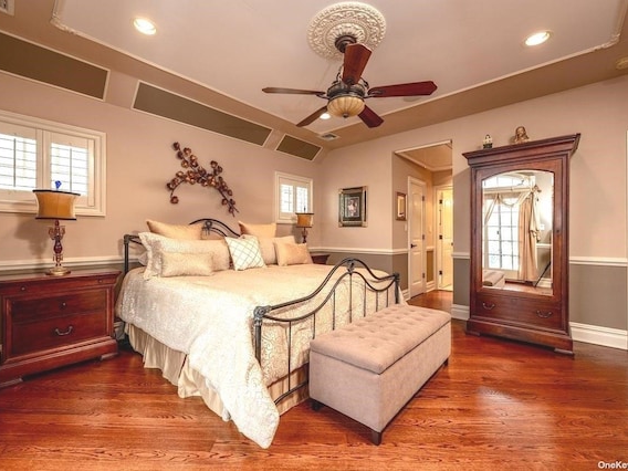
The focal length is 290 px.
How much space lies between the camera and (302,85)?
3.12 m

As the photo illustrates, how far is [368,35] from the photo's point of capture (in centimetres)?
229

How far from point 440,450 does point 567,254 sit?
8.05ft

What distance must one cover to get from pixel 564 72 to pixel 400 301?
2.75 meters

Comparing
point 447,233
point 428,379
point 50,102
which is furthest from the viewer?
point 447,233

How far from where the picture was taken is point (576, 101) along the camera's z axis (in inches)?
128

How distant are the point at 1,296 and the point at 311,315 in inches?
91.0

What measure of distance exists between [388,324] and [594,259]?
8.71ft

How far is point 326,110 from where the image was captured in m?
2.41

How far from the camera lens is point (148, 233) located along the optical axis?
2798 mm

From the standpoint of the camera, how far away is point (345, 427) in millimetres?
1773

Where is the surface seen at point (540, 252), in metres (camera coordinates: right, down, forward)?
(2.36, 0.18, 3.12)

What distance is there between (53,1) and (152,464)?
2.94 metres

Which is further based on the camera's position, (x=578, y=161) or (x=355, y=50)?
(x=578, y=161)

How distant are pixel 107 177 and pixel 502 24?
12.6 feet

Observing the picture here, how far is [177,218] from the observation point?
364cm

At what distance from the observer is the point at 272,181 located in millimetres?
4733

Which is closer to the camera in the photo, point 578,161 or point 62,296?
point 62,296

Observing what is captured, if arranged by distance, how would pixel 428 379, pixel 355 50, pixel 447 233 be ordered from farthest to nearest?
pixel 447 233, pixel 428 379, pixel 355 50

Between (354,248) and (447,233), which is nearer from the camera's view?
(354,248)

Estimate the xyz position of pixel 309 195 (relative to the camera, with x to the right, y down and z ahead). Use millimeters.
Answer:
(-101, -744, 5394)

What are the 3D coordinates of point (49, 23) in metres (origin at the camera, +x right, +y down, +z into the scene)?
(-2.00, -1.59, 2.14)

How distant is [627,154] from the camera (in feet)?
9.87
